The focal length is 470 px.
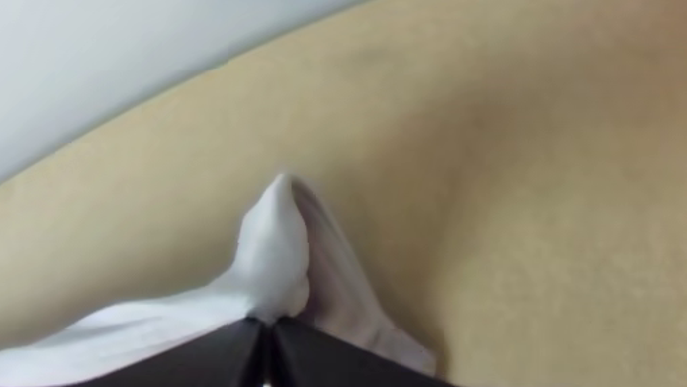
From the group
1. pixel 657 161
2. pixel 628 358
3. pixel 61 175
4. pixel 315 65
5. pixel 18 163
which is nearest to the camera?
pixel 628 358

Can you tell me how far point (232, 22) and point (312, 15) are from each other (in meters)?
0.05

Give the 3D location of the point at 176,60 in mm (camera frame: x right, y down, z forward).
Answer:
(-109, -90, 286)

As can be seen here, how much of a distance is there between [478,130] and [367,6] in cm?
10.0

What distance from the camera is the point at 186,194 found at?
0.23 meters

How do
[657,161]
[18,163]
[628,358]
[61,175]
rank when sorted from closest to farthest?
[628,358], [657,161], [61,175], [18,163]

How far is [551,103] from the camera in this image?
0.19 m

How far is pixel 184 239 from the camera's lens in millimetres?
226

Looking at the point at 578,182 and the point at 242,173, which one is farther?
the point at 242,173

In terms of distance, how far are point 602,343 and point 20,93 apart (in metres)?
0.37

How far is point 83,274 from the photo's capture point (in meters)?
0.24

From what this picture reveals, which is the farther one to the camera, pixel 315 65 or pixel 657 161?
pixel 315 65

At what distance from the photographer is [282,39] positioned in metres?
0.26

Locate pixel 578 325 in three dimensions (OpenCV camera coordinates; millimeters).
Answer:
(91, 49, 156)

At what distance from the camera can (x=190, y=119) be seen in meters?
0.26

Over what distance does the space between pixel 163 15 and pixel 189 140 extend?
0.08 m

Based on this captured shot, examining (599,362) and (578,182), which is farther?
(578,182)

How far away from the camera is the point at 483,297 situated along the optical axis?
17.2cm

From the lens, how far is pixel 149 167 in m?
0.25

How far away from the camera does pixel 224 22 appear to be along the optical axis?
271 mm

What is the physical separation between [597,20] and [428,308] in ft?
0.54

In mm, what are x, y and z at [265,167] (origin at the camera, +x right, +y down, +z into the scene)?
(-38, -13, 226)

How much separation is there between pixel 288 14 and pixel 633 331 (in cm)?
25.8
